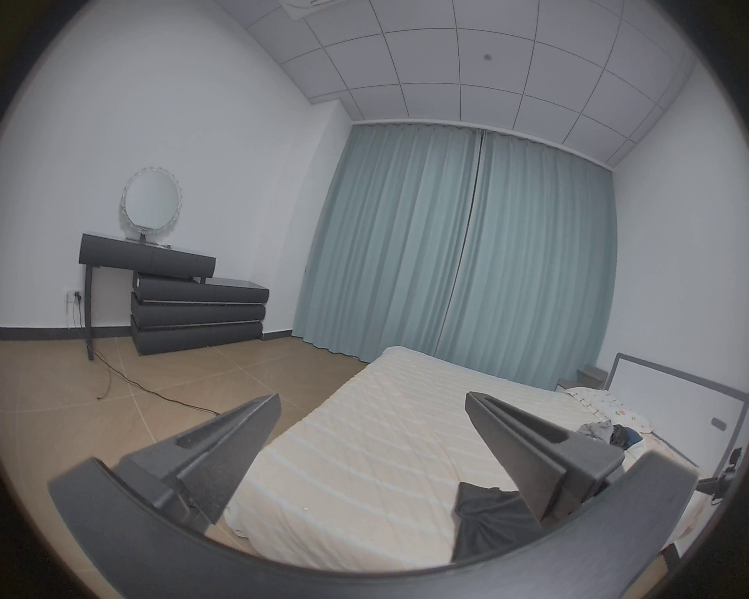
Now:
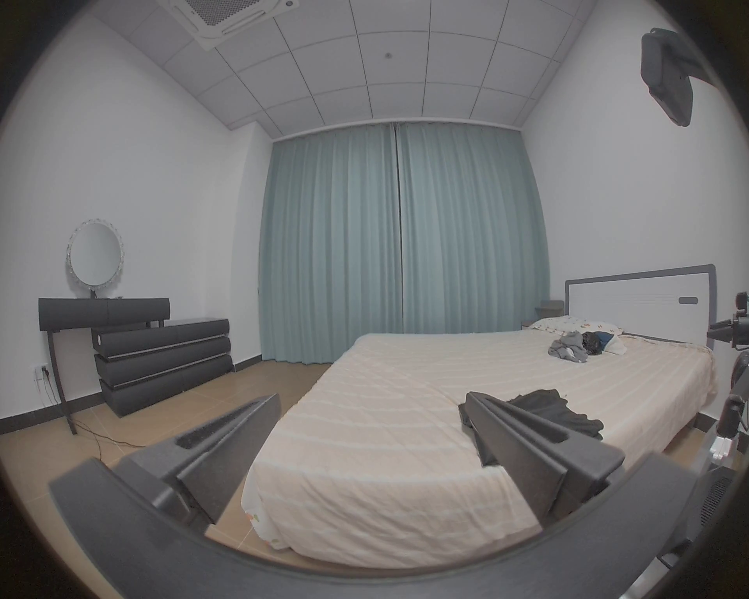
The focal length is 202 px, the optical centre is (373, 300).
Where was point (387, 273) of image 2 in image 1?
[437, 288]
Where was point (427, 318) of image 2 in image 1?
[464, 347]
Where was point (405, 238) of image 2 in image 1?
[466, 257]
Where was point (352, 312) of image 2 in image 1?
[390, 317]
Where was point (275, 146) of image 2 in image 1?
[354, 129]
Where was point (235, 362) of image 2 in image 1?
[265, 331]
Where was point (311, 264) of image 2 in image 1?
[363, 257]
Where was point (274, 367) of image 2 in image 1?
[300, 346]
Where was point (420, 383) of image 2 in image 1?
[431, 435]
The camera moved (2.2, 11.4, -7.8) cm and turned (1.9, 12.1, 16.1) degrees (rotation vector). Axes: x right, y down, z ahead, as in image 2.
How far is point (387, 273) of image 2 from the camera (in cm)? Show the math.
Match in image 1: (437, 288)
Lens distortion: small
With the camera's turn undone = (437, 288) rotated by (-1.9, -12.1, -16.1) degrees = (388, 284)
Disparity in y = 284 - 273 = 11 px
Pixels from centre = 284 - 300 = -16 px
Depth = (focal length × move down - pixels from centre × move ahead) / disparity = (202 × 11.4 - (-16) × (-7.8)) / 11 = (2302.8 - 124.8) / 11 = 2178 / 11 = 198.0 cm
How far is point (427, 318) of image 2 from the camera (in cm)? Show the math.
Match in image 1: (464, 347)
Lens distortion: small
With the camera's turn undone = (464, 347) rotated by (-1.9, -12.1, -16.1) degrees = (427, 331)
Disparity in y = 331 - 318 = 13 px
Pixels from centre = 331 - 300 = 31 px
Depth = (focal length × move down - pixels from centre × move ahead) / disparity = (202 × 11.4 - 31 × (-7.8)) / 13 = (2302.8 - (-241.8)) / 13 = 2544.6 / 13 = 195.7 cm
